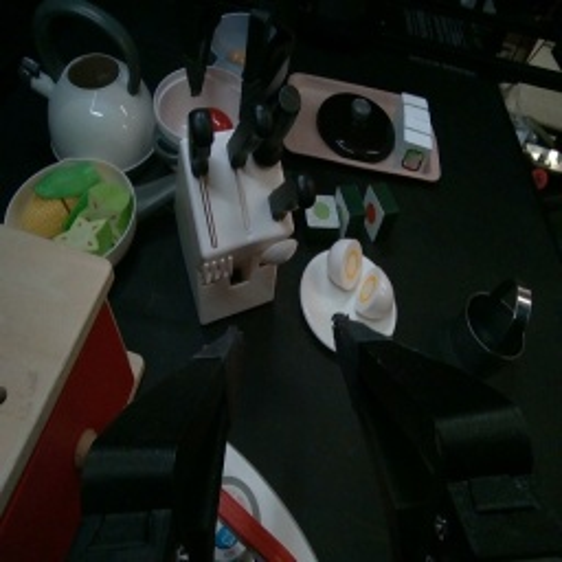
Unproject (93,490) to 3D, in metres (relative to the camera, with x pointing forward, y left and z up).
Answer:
(0.068, 0.038, -0.031)

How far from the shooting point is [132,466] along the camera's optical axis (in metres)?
0.07

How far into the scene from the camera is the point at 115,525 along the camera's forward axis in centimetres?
6.8

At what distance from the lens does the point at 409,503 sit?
101mm

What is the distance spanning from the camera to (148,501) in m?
0.07

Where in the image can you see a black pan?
(363, 121)

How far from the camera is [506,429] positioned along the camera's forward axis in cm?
7.3

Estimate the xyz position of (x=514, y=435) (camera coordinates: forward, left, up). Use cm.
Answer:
(7.2, -4.9, -2.4)

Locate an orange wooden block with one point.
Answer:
[45,374]

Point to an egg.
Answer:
(345, 264)

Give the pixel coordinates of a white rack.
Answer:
[231, 231]

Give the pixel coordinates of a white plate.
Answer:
(277,516)

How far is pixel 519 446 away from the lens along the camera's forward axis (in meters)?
0.07

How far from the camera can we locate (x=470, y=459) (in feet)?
0.23

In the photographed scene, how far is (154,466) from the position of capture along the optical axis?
70mm
